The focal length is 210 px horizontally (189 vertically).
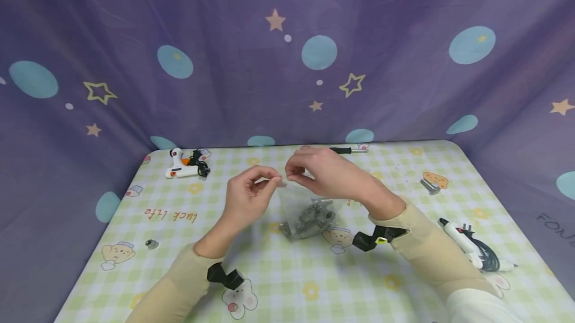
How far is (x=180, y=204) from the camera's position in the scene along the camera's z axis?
0.563 meters

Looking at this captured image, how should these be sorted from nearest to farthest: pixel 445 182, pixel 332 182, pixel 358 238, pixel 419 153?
1. pixel 332 182
2. pixel 358 238
3. pixel 445 182
4. pixel 419 153

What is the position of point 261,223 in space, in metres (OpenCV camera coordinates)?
(-0.079, 0.168, 0.524)

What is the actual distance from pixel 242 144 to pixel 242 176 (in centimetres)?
33.7

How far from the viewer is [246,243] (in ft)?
1.615

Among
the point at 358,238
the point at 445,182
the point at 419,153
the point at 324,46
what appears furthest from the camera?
the point at 419,153

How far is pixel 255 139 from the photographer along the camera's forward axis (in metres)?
0.647

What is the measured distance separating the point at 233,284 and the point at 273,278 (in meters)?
0.118

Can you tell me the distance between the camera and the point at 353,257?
1.564 ft

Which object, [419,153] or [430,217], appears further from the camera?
[419,153]

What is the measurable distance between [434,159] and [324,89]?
1.402 ft

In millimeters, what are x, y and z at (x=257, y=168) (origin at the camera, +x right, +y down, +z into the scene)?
(-62, 13, 362)

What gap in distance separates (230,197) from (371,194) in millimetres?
217

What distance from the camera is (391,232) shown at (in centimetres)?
31.8

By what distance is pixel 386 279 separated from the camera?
44.9 centimetres

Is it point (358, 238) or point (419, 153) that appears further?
point (419, 153)

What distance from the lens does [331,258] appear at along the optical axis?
18.65 inches

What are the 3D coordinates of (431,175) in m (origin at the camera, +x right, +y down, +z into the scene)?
(0.396, 0.045, 0.612)

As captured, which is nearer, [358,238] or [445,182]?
[358,238]

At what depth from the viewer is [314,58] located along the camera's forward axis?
446mm

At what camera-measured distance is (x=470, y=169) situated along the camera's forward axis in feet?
2.047

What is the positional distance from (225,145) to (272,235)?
34.2 cm

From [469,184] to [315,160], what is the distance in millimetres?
541
